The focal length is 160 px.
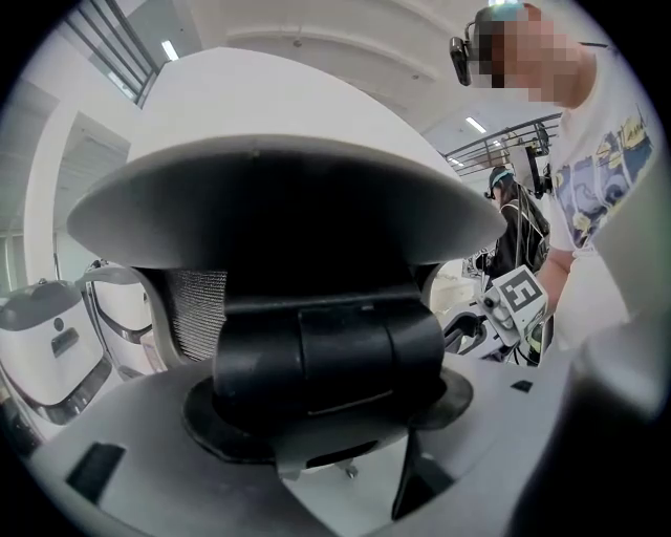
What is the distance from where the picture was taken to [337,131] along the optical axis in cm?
112.1

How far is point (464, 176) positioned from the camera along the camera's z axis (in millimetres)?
3148

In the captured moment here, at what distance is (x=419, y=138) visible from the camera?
55.02 inches

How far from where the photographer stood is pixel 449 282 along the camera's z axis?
1312 mm

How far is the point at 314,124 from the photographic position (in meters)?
1.049

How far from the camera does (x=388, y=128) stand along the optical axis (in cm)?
126.4
